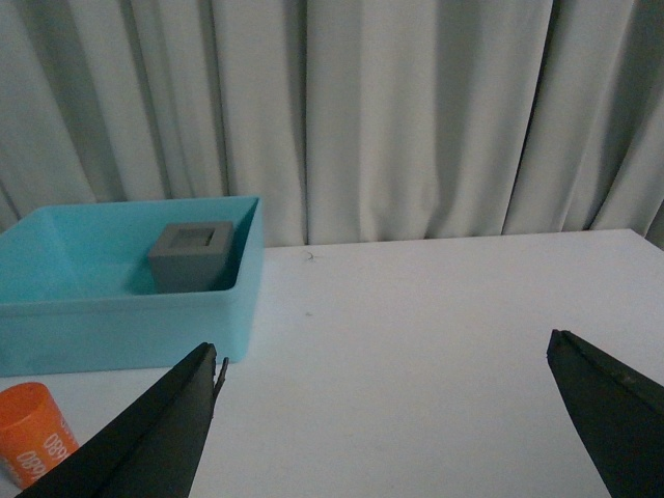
Question: Exercise: find the lateral displacement from the fingertips to the cylinder at x=36, y=437.
A. 23.5 centimetres to the right B. 23.5 centimetres to the left
Answer: B.

